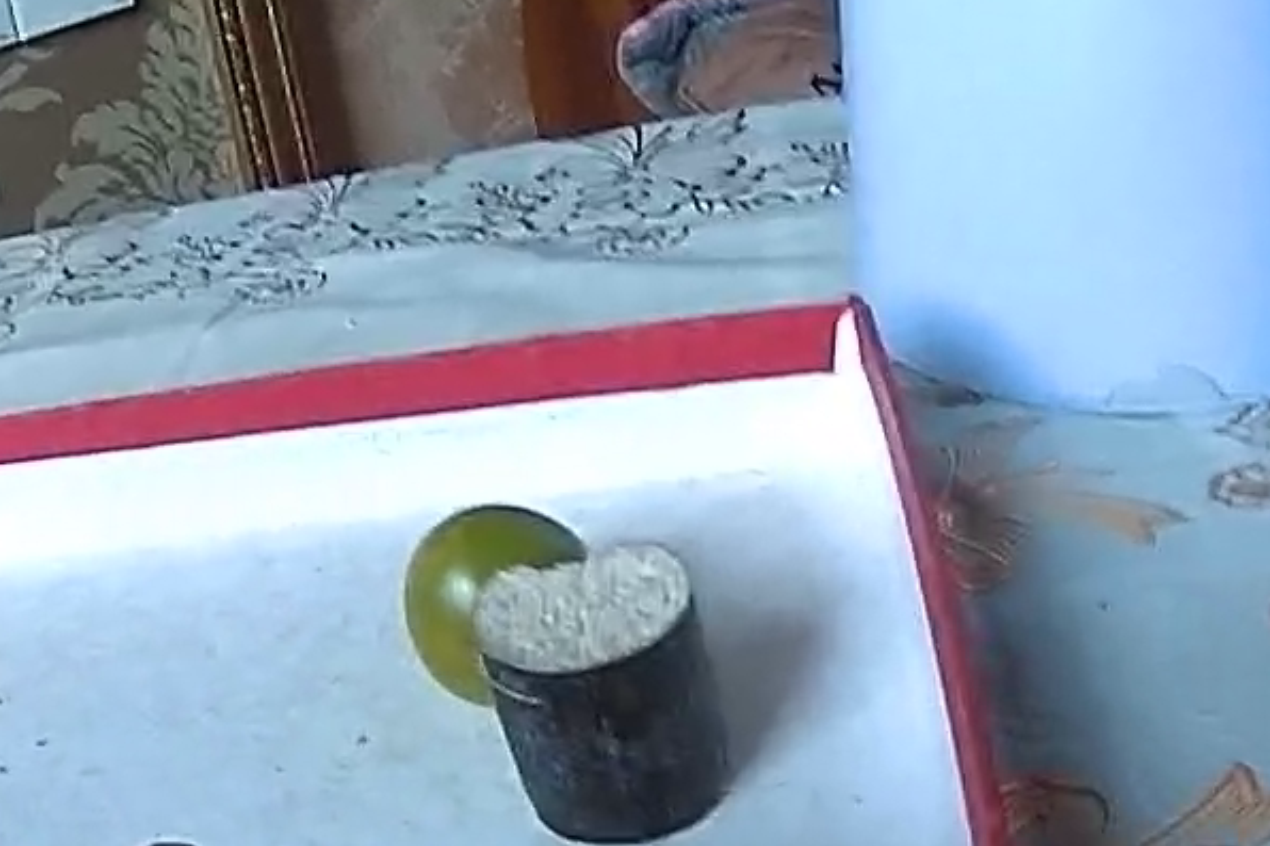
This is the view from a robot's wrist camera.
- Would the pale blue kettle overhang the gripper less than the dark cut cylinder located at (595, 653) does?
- no
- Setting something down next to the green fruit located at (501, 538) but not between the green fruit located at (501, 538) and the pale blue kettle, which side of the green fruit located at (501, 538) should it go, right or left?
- left
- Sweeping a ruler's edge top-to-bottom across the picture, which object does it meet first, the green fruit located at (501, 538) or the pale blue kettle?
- the pale blue kettle
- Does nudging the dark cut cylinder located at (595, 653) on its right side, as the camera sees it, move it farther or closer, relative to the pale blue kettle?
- farther
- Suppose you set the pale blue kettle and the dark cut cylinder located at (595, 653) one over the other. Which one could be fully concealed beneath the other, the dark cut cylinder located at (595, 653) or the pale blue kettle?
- the dark cut cylinder
